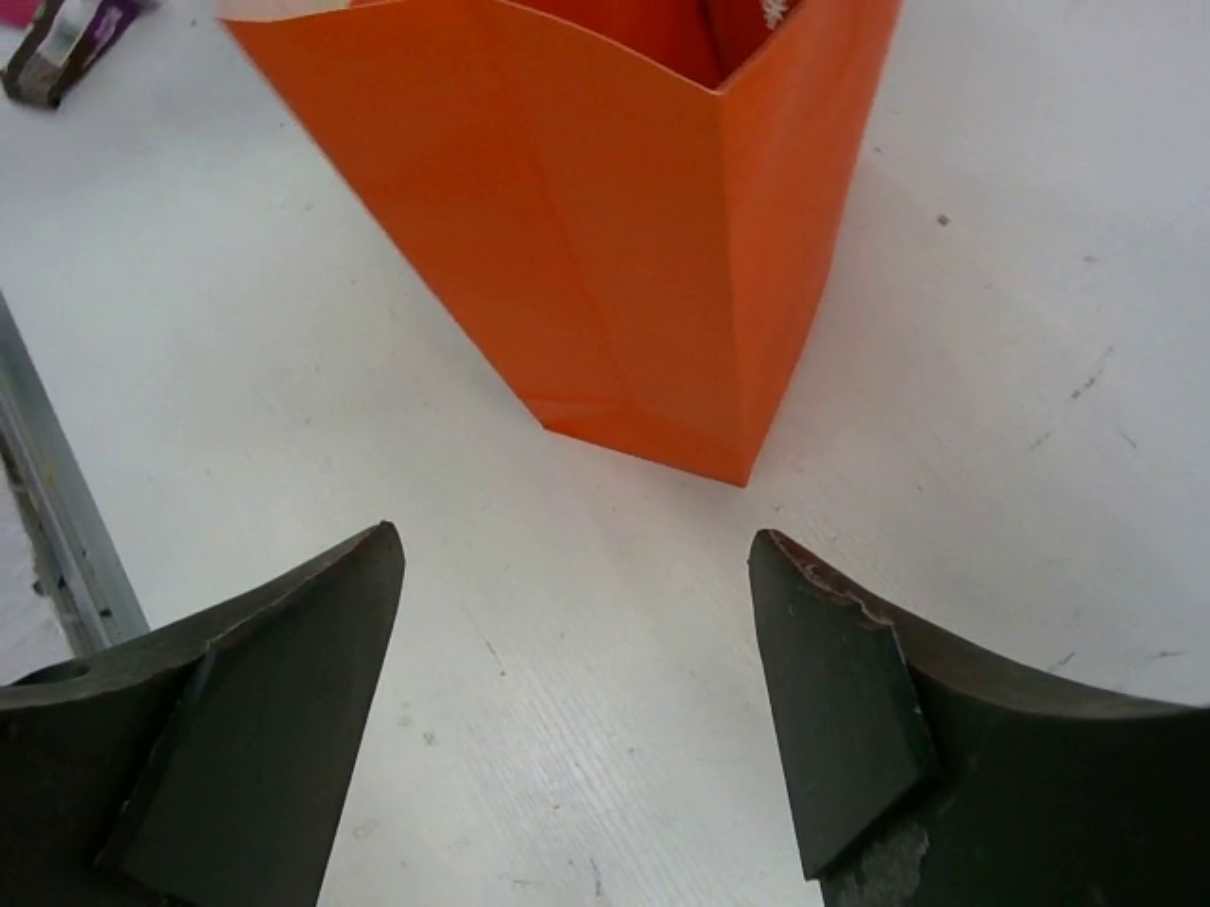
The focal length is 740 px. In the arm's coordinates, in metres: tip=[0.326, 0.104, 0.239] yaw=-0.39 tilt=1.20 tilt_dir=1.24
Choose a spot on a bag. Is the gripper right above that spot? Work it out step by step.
Bag: pixel (624, 227)
Spot straight below the gripper: (659, 639)
Offset right in the image: about 0.009 m (as if seen from straight overhead; perspective puts the point's pixel left of the landing spot)
Offset up in the image: about 0.080 m
Image right, in the arm's axes = (cos(yaw), sin(yaw)) = (cos(-0.39), sin(-0.39)) = (0.925, -0.380)
Image up, in the arm's axes = (-sin(yaw), cos(yaw)) = (0.380, 0.925)
Move = offset right * image right + offset up * image up = 0.009 * (0.925, -0.380) + 0.080 * (0.380, 0.925) = (0.039, 0.071) m
Goal = tip + move = (0.326, 0.104) + (0.039, 0.071) = (0.365, 0.175) m
Length of the move = sqrt(0.039^2 + 0.071^2) = 0.081 m
Lined up (within 0.02 m)? 0.081 >= 0.02, so no
